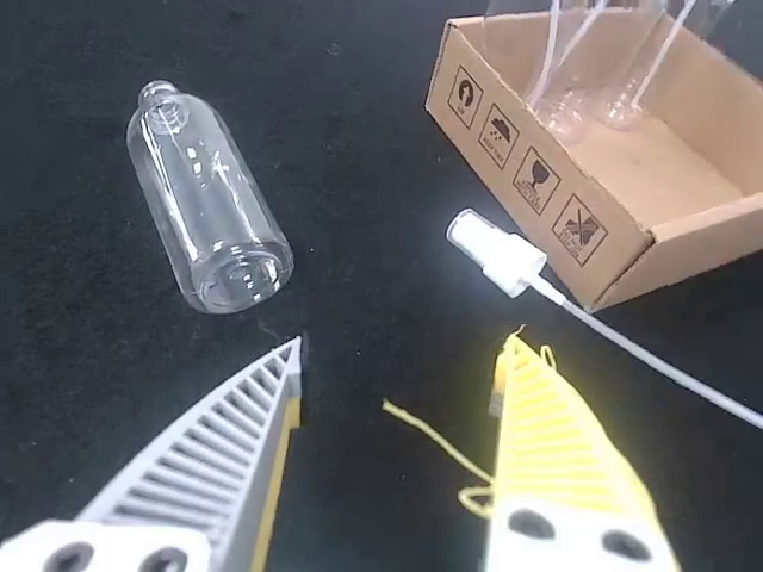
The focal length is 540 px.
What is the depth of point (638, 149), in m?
0.32
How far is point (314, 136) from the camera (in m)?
0.29
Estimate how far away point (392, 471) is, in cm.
18.7
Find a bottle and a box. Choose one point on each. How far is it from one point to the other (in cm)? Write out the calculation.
Bottle: pixel (210, 203), depth ≈ 20.3 cm
Box: pixel (525, 178), depth ≈ 25.4 cm
Offset in the image plane ≈ 13.4 cm
Depth offset = 25.4 - 20.3 = 5.1 cm
Straight-line distance = sqrt(offset in the image plane^2 + depth offset^2) = sqrt(13.4^2 + 5.1^2) = 14.3 cm
